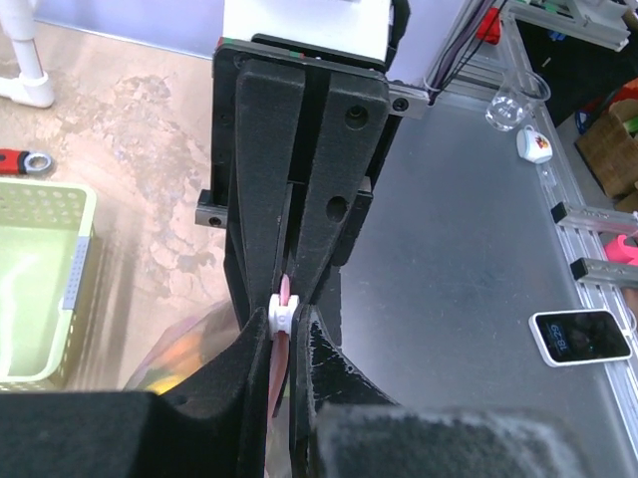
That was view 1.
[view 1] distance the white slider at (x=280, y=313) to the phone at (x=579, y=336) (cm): 62.9
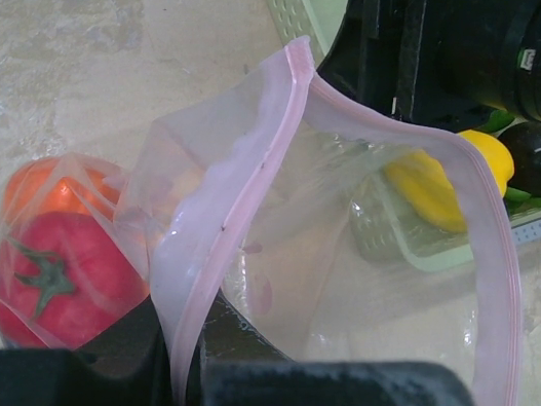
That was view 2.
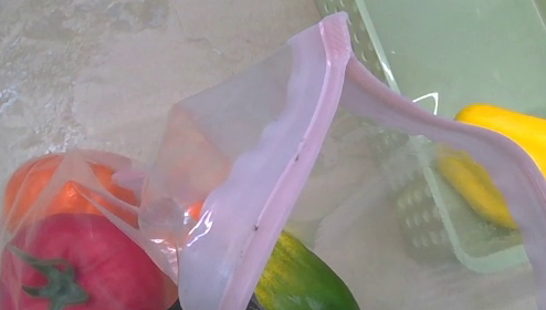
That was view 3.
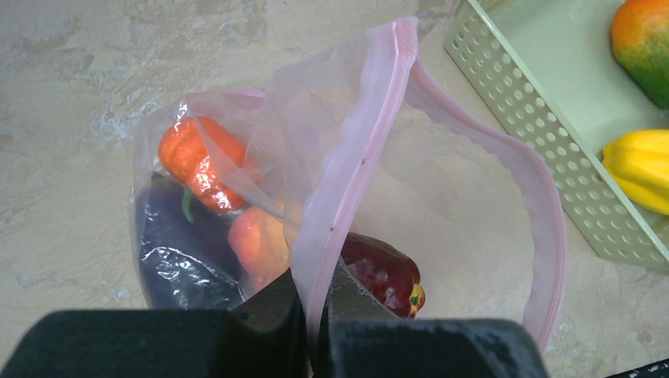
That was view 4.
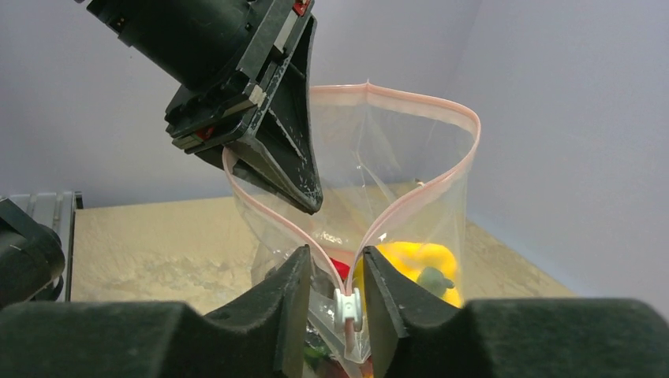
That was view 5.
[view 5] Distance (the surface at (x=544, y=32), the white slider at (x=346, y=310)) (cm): 71.3
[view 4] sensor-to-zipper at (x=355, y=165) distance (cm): 7.7
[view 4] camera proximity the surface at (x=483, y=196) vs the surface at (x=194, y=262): surface at (x=194, y=262)
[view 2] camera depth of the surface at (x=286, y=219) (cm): 37.3
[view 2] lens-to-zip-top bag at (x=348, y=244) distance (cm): 38.0
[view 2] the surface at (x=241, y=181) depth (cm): 9.6
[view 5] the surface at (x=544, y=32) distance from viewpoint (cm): 63.1
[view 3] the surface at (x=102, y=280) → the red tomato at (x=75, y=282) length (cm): 1.1
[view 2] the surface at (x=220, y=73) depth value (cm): 38.8
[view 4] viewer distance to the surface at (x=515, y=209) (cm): 33.0
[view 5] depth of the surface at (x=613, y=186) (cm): 55.9
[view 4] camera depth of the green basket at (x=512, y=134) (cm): 32.7
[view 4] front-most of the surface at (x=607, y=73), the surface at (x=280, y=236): surface at (x=280, y=236)
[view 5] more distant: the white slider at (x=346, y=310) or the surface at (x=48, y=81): surface at (x=48, y=81)
